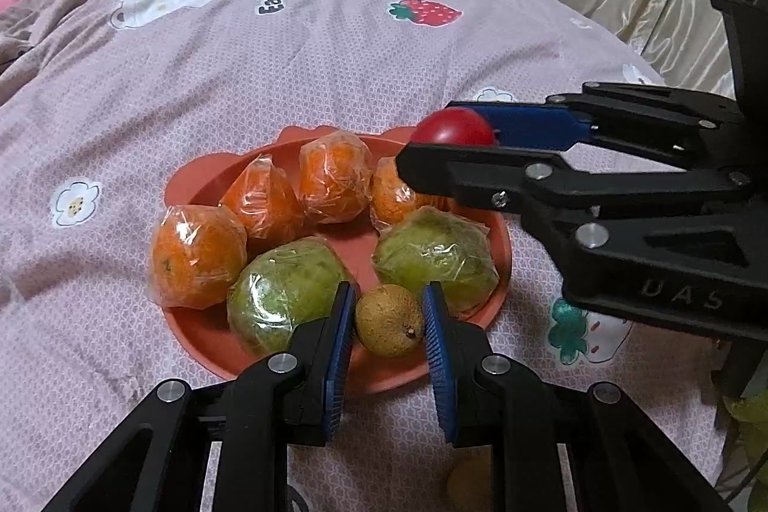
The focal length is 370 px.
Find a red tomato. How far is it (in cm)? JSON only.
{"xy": [448, 125], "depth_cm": 12.3}
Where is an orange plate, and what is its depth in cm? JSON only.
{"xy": [206, 336], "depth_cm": 12.4}
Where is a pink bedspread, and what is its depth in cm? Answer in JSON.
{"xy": [213, 33], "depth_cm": 24.7}
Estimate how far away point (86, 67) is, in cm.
20.7
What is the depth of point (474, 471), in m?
0.115
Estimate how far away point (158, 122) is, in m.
0.183
